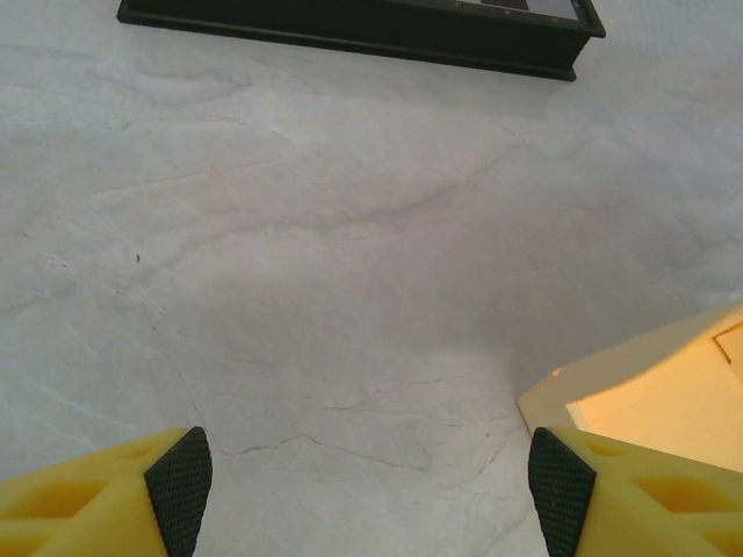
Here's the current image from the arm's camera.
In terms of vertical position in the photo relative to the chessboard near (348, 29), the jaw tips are further down.
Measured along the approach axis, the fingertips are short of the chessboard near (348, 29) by 313 mm.
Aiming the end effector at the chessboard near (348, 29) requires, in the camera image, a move up.
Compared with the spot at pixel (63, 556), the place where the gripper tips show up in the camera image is higher.
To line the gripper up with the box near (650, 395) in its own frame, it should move 160 mm right and 97 mm down.
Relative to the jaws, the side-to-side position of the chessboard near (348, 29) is 12 mm left.
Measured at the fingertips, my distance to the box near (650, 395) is 228 mm.
